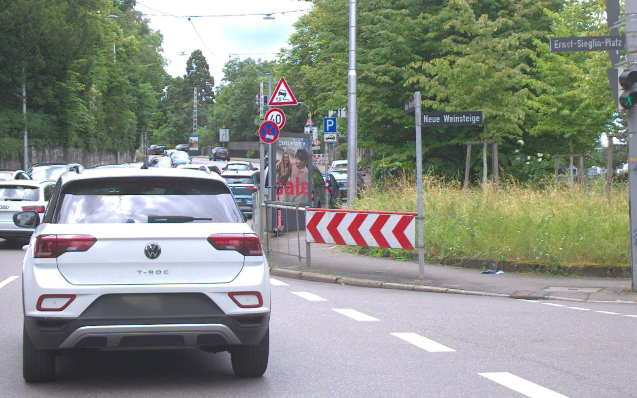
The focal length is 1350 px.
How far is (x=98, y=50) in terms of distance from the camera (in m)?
72.3

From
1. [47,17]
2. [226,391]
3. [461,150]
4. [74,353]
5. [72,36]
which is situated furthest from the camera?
[72,36]

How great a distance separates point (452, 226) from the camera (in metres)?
23.0

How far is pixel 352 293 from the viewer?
1833cm

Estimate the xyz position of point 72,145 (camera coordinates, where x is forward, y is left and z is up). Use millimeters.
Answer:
(69890, 12731, 2763)

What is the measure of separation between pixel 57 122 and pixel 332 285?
47.6 metres

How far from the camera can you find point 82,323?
8.67m

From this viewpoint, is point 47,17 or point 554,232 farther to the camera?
point 47,17

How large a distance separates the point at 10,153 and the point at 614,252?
4127cm

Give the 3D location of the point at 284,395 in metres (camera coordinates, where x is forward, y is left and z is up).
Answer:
(9.33, 0.24, -1.34)

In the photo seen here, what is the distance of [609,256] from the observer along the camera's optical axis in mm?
21030

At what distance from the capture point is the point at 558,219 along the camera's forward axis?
21.9 m

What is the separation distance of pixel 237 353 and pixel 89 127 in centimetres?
6654

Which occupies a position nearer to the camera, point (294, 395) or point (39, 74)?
point (294, 395)

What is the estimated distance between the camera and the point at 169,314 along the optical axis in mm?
8748

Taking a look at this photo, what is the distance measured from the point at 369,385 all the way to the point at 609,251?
39.4ft

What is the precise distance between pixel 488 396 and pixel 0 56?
164 feet

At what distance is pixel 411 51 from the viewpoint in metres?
43.5

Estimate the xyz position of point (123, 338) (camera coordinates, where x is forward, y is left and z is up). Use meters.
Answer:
(8.66, 1.25, -0.89)

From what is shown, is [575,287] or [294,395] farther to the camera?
[575,287]

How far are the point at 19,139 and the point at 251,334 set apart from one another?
52029 millimetres

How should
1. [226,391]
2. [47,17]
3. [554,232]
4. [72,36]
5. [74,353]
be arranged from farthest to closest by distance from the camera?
[72,36], [47,17], [554,232], [226,391], [74,353]

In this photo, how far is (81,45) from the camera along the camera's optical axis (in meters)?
66.5
